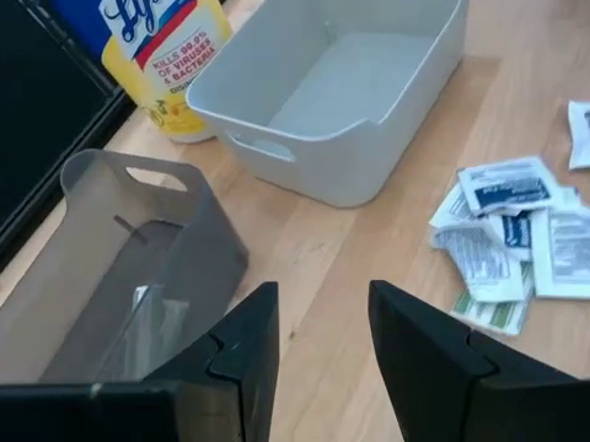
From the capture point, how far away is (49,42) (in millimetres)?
1803

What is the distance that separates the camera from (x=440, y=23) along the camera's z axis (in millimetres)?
321

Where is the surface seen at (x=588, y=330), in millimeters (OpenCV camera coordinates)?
(143, 54, 196)

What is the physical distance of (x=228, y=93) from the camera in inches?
12.06

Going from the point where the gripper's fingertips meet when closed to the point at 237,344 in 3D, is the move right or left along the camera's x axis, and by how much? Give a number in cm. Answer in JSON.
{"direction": "left", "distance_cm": 1.7}

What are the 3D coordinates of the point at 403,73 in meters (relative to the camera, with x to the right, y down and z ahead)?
(0.089, -0.121, 0.328)

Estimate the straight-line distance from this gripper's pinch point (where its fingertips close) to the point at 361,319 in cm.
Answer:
13.6

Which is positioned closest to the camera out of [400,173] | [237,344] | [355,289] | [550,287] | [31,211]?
[237,344]

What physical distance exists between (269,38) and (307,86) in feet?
0.18

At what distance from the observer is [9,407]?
3.5 centimetres

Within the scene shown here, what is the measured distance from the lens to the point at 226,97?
0.31 meters

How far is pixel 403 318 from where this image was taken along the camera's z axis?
82 mm

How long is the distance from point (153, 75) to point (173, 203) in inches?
3.99

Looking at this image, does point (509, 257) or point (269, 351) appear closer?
point (269, 351)

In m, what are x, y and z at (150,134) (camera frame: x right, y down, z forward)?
(-0.150, -0.090, 0.409)

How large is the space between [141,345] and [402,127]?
0.20 m

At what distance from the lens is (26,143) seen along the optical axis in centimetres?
174.1

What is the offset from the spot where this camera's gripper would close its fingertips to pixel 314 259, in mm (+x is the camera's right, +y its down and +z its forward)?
(6, 6, 158)

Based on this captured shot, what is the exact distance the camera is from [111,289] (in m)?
0.31

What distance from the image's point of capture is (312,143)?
215 mm

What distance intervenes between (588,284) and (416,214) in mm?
98

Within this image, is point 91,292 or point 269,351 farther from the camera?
point 91,292

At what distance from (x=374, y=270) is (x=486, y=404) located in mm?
196

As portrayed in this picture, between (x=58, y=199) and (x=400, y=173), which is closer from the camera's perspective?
(x=400, y=173)

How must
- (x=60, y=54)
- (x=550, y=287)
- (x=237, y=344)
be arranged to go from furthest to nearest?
1. (x=60, y=54)
2. (x=550, y=287)
3. (x=237, y=344)

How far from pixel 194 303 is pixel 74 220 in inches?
5.06

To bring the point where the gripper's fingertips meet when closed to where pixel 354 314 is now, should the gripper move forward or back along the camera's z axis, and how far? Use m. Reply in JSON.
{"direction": "forward", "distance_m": 0.129}
